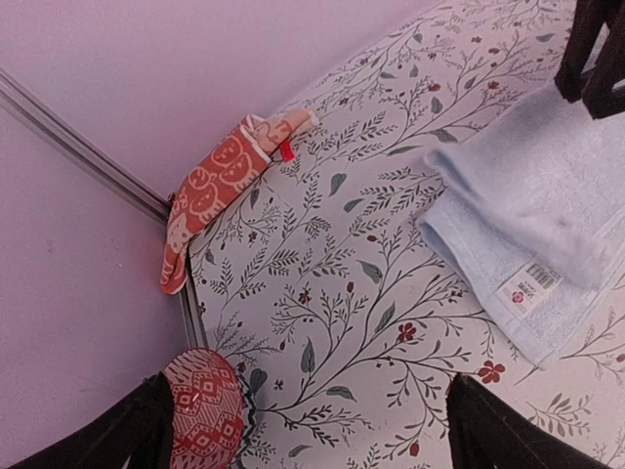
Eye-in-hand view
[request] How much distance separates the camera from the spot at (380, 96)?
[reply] approximately 40.5 cm
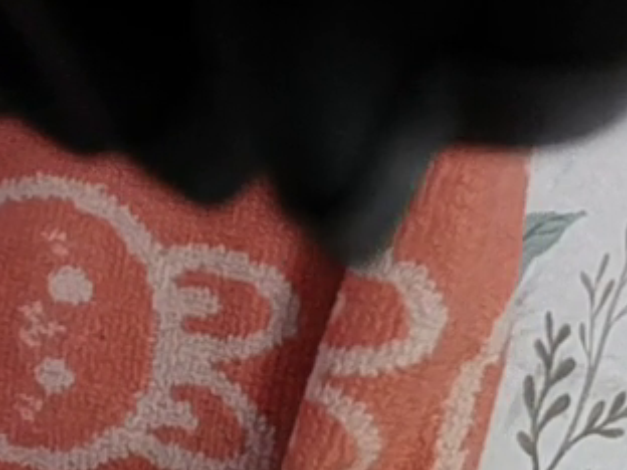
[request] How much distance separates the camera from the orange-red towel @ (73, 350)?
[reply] approximately 10.6 cm
